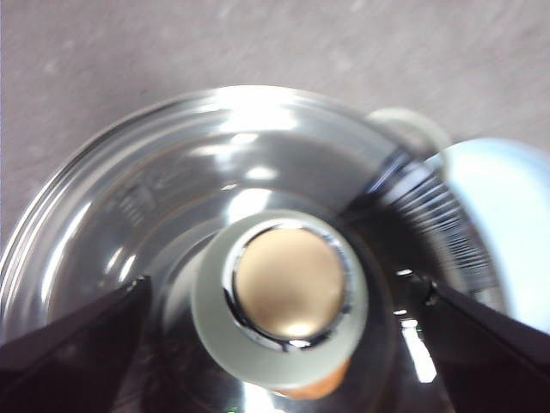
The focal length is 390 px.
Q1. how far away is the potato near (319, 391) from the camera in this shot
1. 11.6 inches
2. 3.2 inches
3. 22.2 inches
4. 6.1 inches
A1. 4

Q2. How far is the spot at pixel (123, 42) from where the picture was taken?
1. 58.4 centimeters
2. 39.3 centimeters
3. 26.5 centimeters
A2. 2

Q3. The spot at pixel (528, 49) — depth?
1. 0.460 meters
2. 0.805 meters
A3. 1

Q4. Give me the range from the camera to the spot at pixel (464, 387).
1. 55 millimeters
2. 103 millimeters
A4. 2

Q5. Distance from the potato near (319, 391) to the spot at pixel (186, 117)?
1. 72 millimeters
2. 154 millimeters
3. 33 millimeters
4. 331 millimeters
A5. 2

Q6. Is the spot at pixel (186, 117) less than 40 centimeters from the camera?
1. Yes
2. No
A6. 1

